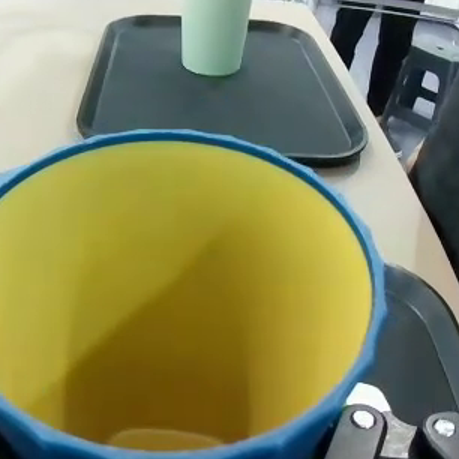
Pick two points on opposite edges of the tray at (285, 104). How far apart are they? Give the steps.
Real span ≈ 27.6 cm
Opposite edges: (94, 68), (351, 102)
Span in pixels = √((351 - 94)² + (102 - 68)²) = 259 px
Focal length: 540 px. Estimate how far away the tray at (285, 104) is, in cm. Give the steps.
Depth = focal length × real span / span in pixels = 540 × 27.6 / 259 = 57.5 cm
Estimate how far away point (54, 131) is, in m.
0.483
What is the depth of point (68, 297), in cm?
13.9
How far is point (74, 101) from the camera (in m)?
0.530
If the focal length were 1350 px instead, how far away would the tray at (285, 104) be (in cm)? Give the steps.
Depth = focal length × real span / span in pixels = 1350 × 27.6 / 259 = 143.9 cm
